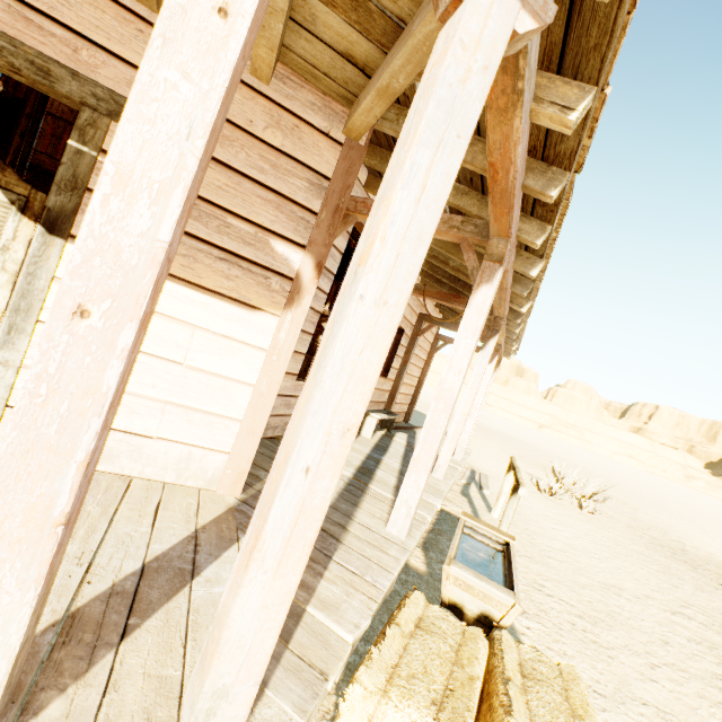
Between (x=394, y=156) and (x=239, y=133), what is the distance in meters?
1.70

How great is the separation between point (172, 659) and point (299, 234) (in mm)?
2416

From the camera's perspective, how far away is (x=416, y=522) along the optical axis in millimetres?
3498

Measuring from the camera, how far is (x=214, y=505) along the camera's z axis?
8.13ft

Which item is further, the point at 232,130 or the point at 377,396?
the point at 377,396

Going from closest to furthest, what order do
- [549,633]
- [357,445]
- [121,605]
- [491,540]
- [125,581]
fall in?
[121,605] → [125,581] → [549,633] → [491,540] → [357,445]

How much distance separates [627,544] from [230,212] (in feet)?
32.4

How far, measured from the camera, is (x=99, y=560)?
1671mm

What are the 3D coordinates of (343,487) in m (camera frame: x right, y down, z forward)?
(-0.18, 1.30, 3.69)

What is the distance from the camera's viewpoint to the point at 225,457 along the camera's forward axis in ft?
8.71

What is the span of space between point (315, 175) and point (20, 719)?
291 centimetres

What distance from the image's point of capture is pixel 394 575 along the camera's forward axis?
245cm

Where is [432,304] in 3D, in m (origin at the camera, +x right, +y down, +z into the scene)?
(1.83, -1.46, 9.24)

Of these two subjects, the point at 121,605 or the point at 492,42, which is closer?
the point at 492,42

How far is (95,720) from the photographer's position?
42.7 inches

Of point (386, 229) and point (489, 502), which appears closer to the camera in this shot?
point (386, 229)

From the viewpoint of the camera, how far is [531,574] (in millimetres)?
4387

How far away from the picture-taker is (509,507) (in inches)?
176

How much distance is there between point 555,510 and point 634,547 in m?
1.56

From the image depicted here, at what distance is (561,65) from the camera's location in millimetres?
1697

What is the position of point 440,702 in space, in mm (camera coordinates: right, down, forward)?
(354, 1520, 1608)

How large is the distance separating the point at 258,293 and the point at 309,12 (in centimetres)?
161

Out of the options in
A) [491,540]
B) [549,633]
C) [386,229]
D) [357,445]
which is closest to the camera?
[386,229]
